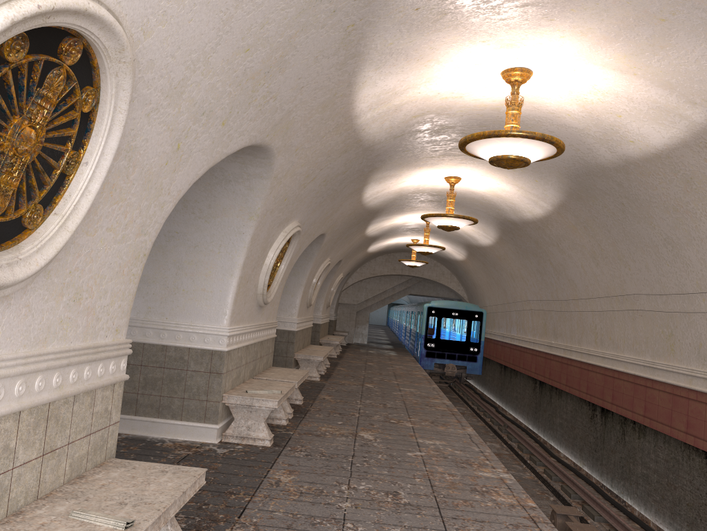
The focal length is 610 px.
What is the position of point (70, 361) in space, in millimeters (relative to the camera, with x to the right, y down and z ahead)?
(-1443, 487, 3117)

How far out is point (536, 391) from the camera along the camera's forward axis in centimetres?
1491

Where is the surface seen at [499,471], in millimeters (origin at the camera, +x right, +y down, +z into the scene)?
(1547, 2177, 6488)

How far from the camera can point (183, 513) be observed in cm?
436

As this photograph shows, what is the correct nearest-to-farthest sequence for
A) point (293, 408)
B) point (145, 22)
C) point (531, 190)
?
point (145, 22) → point (293, 408) → point (531, 190)

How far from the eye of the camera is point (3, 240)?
8.45 feet

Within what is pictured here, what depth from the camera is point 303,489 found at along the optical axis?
5175 millimetres

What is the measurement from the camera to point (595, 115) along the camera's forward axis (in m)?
6.54

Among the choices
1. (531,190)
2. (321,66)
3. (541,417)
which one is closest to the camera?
(321,66)

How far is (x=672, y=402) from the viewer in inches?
319

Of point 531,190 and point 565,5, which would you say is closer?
point 565,5

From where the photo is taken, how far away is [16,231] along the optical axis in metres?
2.64

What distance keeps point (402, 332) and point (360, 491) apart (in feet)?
92.2

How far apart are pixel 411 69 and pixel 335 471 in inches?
150

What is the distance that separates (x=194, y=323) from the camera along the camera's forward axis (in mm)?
6584

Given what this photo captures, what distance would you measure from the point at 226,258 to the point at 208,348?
98cm

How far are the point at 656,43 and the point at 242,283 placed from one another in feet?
15.1

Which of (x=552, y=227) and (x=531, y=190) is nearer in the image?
(x=531, y=190)

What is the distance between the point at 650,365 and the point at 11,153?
28.6 feet

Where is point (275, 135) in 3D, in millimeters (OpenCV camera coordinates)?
(-653, -1084, 5099)

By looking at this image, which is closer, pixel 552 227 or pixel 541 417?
pixel 552 227

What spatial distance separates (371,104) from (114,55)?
3875mm

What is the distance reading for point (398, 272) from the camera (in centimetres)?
2512
